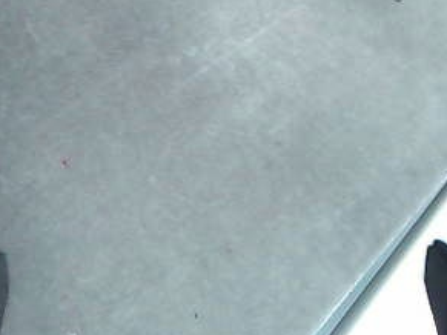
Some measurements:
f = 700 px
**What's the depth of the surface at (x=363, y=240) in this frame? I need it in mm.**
406

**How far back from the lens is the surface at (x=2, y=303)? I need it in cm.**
12.5

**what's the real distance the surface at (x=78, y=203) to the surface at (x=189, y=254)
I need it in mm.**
61

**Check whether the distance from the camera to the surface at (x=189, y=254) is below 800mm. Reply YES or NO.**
YES.

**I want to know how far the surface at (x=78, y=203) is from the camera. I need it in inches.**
13.4

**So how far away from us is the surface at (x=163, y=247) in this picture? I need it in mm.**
351

